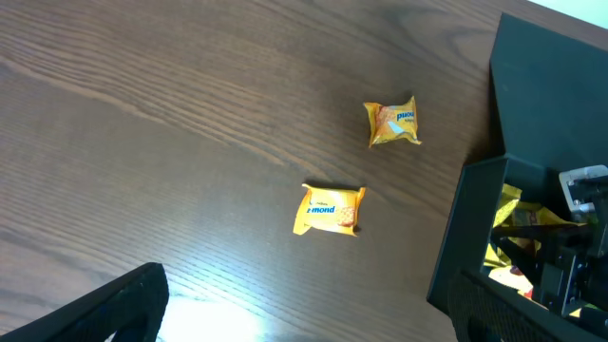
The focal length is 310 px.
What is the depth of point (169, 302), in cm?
36.4
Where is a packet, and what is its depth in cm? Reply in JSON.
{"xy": [328, 212], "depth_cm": 36.4}
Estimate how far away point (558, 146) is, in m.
0.353
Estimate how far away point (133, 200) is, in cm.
37.7
